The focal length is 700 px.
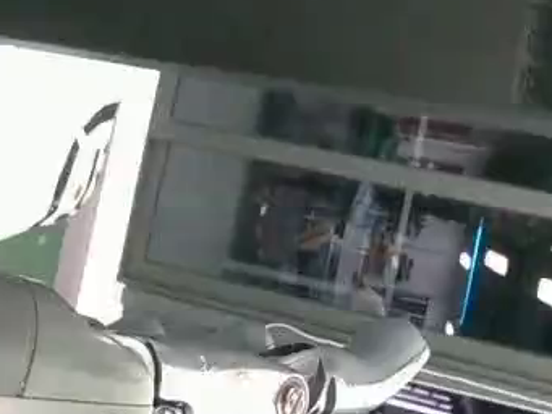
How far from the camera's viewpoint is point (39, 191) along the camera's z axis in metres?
0.615

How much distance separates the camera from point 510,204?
2279mm

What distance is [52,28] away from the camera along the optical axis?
1.198 ft

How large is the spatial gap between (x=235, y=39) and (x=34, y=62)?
0.258m

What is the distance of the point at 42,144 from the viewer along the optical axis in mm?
594

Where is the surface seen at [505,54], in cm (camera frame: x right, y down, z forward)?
(10.4, -7.0, 32.0)

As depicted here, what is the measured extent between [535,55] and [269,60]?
122mm

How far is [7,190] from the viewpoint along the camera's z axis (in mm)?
561

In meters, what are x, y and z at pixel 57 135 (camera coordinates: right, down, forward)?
(-0.195, -0.065, 0.611)

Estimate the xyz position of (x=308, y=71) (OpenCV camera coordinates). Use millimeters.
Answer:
(15, -66, 335)

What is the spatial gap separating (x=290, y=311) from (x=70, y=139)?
1893mm

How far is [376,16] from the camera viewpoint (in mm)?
328

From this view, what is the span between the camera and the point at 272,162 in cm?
246.4

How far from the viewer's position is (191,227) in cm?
260.3

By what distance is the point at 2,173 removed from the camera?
54.8 cm
